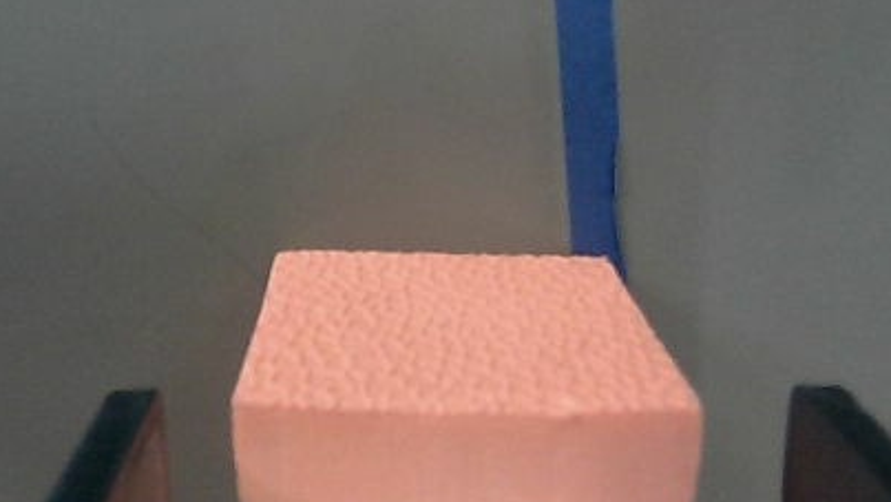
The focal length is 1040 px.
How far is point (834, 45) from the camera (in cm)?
18.1
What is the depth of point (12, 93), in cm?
18.0
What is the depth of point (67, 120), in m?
0.18
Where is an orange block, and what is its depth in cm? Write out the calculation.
Pixel: (465, 432)
Edges: (239, 475), (695, 475)
Size in pixels = 695 - 239 = 456 px
Actual size ≈ 5.8 cm
Depth = focal length · actual size / size in pixels = 1040 · 5.8 / 456 = 13.2 cm
